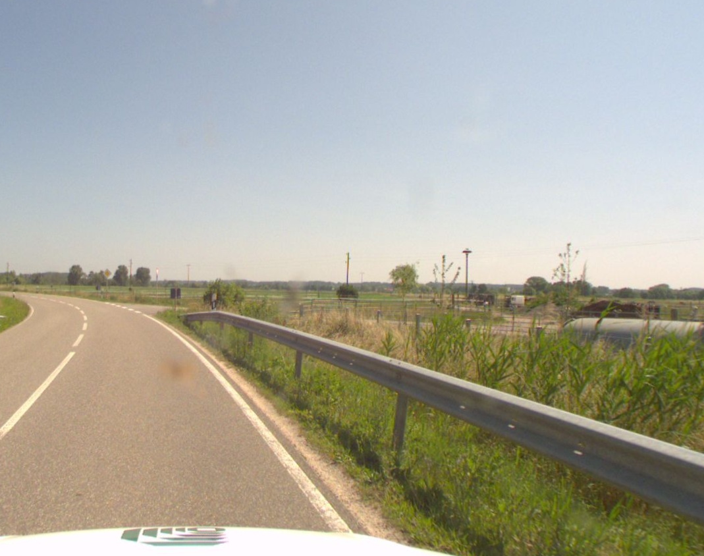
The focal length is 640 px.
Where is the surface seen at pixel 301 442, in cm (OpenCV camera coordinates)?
(-53, 160, 640)

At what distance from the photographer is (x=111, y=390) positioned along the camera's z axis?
8.73m

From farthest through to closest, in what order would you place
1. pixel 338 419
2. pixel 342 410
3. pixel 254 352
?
pixel 254 352 > pixel 342 410 > pixel 338 419

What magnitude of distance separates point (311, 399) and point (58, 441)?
3.65 metres

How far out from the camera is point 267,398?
8.76 metres

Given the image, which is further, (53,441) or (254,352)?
(254,352)

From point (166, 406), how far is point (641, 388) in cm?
487

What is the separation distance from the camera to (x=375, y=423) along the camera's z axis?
6659 mm

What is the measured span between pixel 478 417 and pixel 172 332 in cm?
1567

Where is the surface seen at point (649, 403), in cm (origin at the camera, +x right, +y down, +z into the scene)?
(259, 115, 694)

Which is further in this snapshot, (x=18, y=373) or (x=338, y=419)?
(x=18, y=373)

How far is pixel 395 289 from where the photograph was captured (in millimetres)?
35835

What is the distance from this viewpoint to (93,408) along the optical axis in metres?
7.52

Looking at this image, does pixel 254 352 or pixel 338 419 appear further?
pixel 254 352

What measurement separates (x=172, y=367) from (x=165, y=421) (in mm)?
4687

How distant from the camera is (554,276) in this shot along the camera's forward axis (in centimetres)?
2016

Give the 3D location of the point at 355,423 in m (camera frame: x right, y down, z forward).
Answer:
(-0.02, 1.44, 6.67)

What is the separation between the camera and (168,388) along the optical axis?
29.5ft

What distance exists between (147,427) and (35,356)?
792cm

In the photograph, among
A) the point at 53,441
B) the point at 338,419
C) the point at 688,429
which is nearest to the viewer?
the point at 53,441

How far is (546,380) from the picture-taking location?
8.24m

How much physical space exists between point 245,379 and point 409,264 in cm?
2569

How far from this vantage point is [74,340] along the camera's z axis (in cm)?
1647
